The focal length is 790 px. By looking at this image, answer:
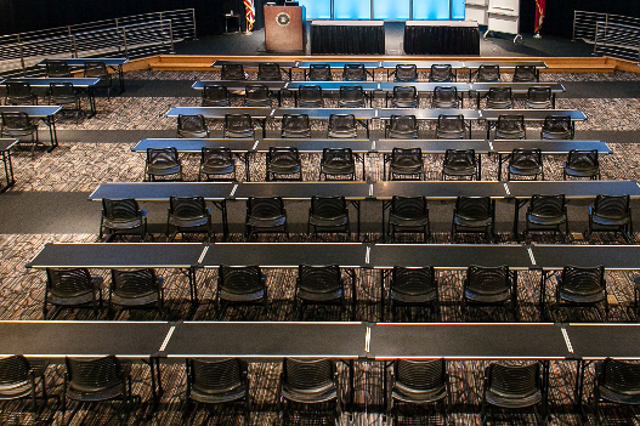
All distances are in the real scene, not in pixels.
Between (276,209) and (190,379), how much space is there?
135 inches

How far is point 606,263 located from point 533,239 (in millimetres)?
2458

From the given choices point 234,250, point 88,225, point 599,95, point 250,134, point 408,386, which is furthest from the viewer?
point 599,95

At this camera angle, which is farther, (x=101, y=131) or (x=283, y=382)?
(x=101, y=131)

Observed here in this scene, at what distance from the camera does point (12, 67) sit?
19.9 m

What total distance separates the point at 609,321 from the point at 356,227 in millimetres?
3770

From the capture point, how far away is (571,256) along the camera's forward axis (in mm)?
8552

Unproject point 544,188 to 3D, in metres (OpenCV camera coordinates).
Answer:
(2.95, -0.32, 10.23)

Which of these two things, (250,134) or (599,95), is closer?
(250,134)

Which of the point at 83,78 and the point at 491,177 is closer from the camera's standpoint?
the point at 491,177

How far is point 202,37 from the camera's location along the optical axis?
23.3 m

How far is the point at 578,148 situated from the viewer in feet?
38.1

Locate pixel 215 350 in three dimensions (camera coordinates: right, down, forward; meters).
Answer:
(-0.92, 1.22, 7.23)

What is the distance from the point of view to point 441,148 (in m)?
11.7

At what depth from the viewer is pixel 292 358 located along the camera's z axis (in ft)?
23.3

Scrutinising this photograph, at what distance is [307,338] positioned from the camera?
7345mm

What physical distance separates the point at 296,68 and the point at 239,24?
5.53m

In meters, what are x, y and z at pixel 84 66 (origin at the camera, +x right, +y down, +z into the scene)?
(-5.15, -3.23, 17.68)

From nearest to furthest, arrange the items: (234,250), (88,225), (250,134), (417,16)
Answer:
(234,250) → (88,225) → (250,134) → (417,16)

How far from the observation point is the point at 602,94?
57.7 feet

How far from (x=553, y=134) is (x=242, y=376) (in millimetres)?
7925

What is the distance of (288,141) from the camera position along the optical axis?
1209 cm

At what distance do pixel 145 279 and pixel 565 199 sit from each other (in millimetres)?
5676
